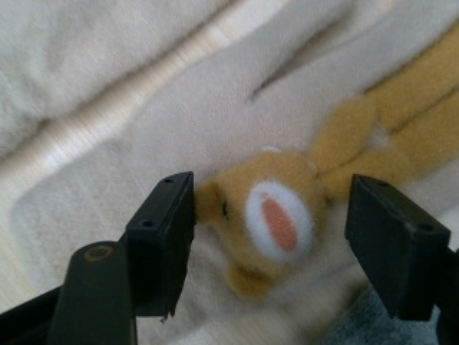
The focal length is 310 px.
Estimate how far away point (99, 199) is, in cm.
11.2
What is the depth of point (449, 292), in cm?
6.2
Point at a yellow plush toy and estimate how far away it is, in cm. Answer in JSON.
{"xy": [432, 112], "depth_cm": 11.2}
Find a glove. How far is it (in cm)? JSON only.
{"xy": [32, 55], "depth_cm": 11.5}
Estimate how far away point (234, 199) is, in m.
0.097
